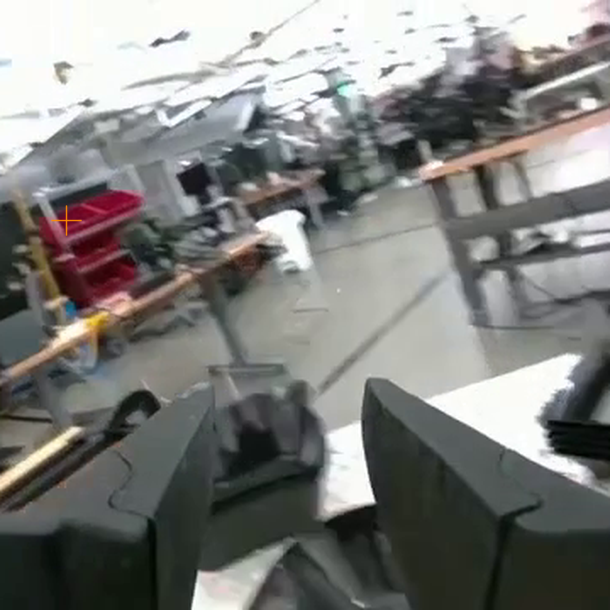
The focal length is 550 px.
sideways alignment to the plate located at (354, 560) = 1.4 inches to the right
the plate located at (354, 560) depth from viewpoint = 8.0 inches
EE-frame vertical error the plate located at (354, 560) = 4.1 inches down
